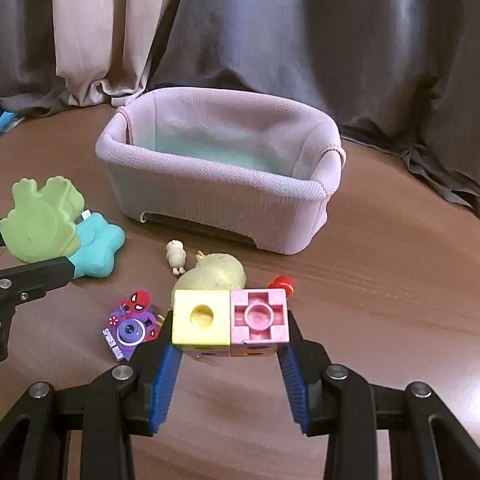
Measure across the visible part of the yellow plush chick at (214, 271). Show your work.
Physical size: about 5.6 cm
Opposite edges: (178, 280), (242, 265)
Apparent size = sqrt((242 - 178)^2 + (280 - 265)^2) = 66 px
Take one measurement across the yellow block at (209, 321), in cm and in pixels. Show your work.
Physical size: about 1.9 cm
Opposite edges: (173, 320), (230, 323)
Apparent size = sqrt((230 - 173)^2 + (323 - 320)^2) = 57 px
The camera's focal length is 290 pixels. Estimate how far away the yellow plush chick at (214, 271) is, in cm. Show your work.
Distance from the camera = focal length * physical size / apparent size = 290 * 5.6 / 66 = 24.6 cm
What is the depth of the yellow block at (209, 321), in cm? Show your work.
Distance from the camera = focal length * physical size / apparent size = 290 * 1.9 / 57 = 9.7 cm
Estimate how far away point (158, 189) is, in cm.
25.5
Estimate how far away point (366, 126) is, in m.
0.461
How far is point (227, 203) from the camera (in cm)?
24.8
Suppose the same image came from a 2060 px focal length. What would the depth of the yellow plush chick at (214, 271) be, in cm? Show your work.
Distance from the camera = focal length * physical size / apparent size = 2060 * 5.6 / 66 = 174.8 cm
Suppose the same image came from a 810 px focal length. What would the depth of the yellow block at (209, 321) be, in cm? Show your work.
Distance from the camera = focal length * physical size / apparent size = 810 * 1.9 / 57 = 27.0 cm
